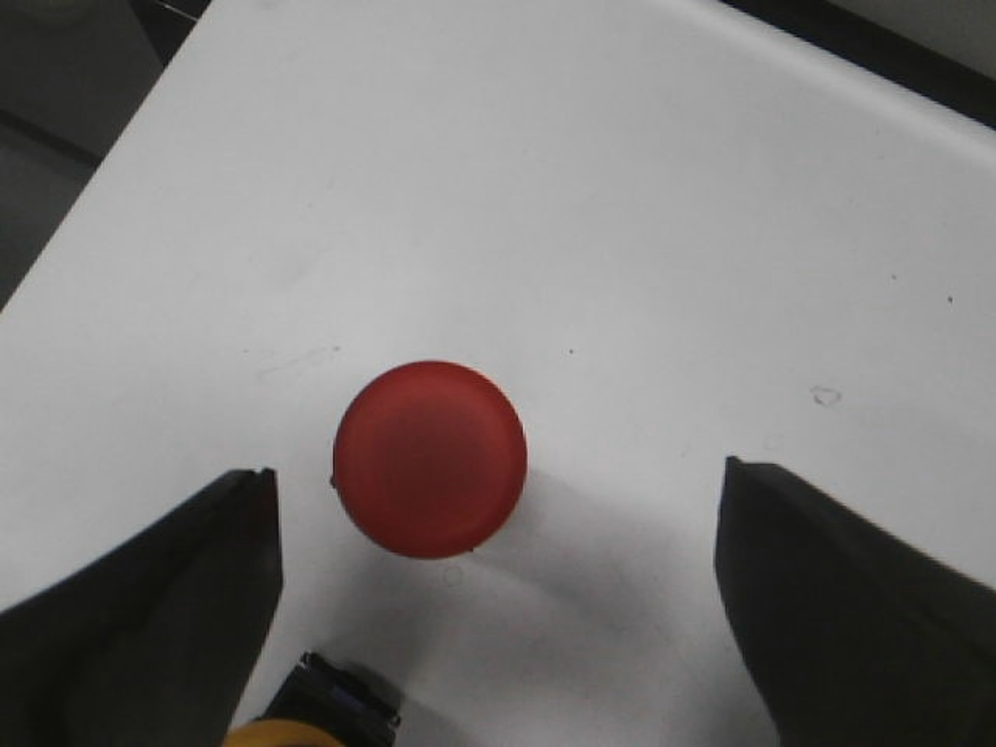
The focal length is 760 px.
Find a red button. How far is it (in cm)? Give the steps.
Location: (430, 439)
Endpoints: (361, 529), (498, 391)
Size in pixels = √((498 - 361)² + (529 - 391)²) = 194 px
Real size ≈ 3.8 cm
Depth = focal length × real size / size in pixels = 760 × 3.8 / 194 = 14.9 cm
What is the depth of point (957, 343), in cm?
25.1
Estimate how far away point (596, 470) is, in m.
0.230
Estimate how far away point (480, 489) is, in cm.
15.1
